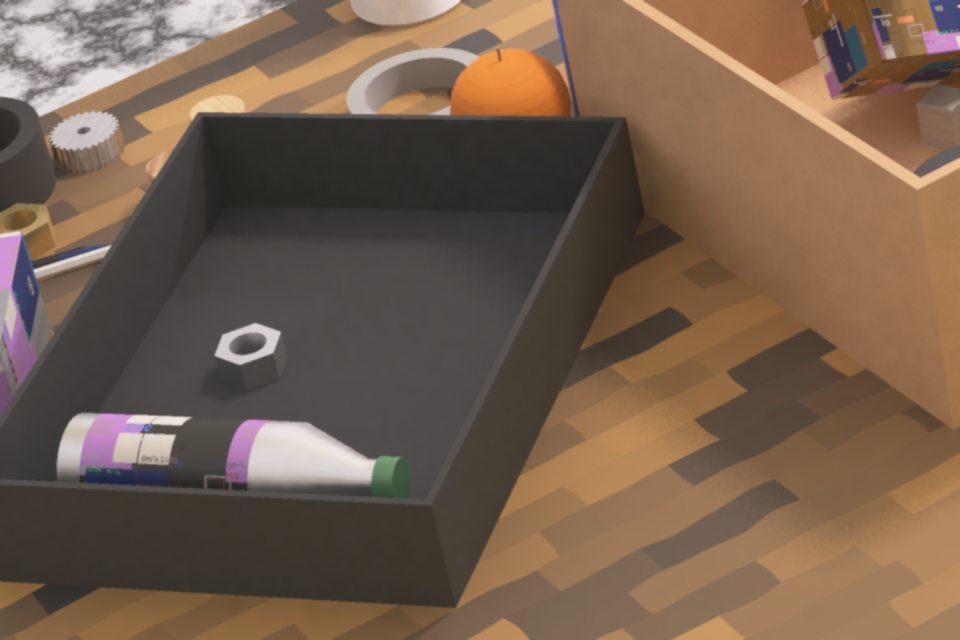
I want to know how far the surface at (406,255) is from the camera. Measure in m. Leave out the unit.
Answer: 2.63
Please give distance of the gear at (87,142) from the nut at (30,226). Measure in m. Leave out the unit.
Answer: 0.10
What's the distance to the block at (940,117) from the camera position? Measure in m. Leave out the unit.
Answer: 2.60
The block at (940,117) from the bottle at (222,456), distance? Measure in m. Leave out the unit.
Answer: 0.54
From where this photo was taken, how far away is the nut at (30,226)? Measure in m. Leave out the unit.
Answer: 2.71
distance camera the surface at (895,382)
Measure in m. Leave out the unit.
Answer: 2.41
